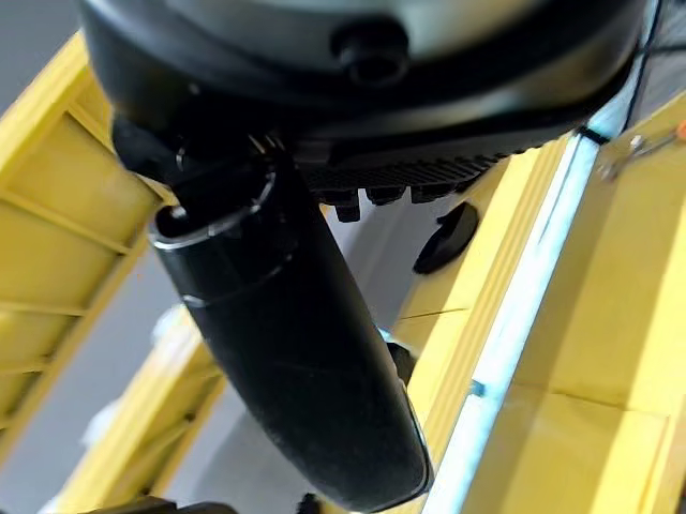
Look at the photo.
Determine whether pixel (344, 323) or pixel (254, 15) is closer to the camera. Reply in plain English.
Comparing pixel (344, 323) with pixel (254, 15), the nearer to the camera is pixel (254, 15).
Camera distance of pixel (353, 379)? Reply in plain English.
The range from the camera to pixel (353, 379) is 0.07 m.
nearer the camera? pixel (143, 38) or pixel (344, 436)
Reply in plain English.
Of pixel (143, 38) and pixel (344, 436), the lower depth value goes to pixel (143, 38).
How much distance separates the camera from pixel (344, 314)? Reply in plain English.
Along the camera's viewing axis, pixel (344, 314) is 0.06 m out.
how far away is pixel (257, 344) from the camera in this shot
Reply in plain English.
Pixel (257, 344) is at a depth of 0.06 m.
